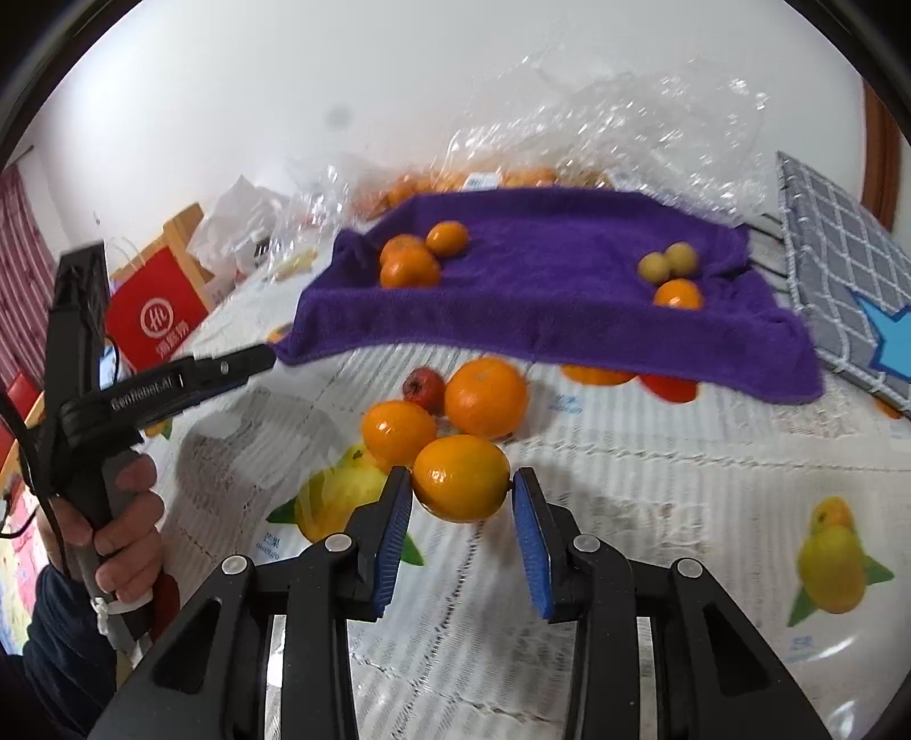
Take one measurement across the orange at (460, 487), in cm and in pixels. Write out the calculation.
True size ≈ 3.1 cm
Endpoints: (460, 434), (460, 523)
Size in pixels = 523 - 434 = 89 px
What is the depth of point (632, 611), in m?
0.053
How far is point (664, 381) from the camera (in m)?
0.172
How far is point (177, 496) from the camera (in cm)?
17.6
